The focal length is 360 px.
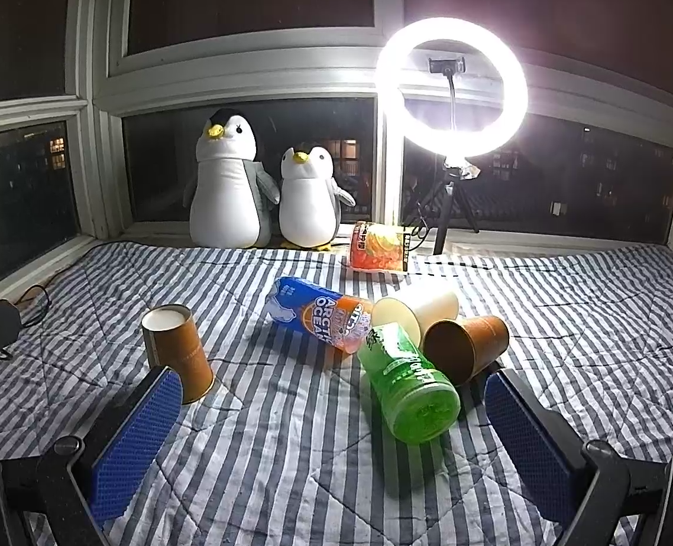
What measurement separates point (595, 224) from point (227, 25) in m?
1.03

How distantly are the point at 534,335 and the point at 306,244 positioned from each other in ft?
1.56

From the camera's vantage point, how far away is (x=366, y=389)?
0.38m

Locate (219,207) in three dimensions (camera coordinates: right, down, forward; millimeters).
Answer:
(-235, -131, 697)

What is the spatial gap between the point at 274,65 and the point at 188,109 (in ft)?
0.84

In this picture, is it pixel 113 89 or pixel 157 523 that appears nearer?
pixel 157 523

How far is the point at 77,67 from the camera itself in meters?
0.63

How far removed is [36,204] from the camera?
635 millimetres

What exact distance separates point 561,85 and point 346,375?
0.75m

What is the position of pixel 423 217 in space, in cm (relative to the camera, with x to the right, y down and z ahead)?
(18.2, -11.7, 74.6)

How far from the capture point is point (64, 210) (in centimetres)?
74.2

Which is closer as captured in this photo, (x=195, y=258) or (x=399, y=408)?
(x=399, y=408)

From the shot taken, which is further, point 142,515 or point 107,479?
point 142,515

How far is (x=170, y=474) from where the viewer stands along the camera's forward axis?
259 millimetres

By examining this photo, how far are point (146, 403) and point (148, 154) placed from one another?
0.92 m

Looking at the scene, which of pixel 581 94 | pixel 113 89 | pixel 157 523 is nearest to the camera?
pixel 157 523

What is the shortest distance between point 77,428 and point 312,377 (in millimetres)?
269

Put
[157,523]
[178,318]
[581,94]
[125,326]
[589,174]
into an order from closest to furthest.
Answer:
[157,523]
[178,318]
[125,326]
[581,94]
[589,174]

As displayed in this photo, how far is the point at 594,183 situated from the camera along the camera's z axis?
29.45 inches

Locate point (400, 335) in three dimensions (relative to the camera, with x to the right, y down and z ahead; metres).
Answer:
(0.066, 0.064, 0.368)

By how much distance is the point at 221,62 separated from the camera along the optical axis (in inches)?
25.92

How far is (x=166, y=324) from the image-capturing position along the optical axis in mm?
328

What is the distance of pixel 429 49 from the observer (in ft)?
1.98
